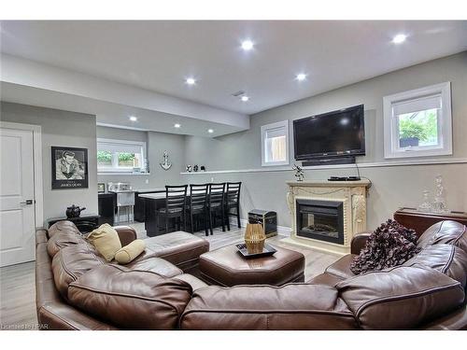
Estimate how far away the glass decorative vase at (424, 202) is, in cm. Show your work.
Edge pixels: (428, 190), (420, 211)
Actual size ≈ 30.1 cm
Apparent size = √((428 − 420)² + (211 − 190)²) = 22 px
Focal length ≈ 230 px
Distance from the camera = focal length × actual size / apparent size = 230 × 30.1 / 22 = 314.7 cm
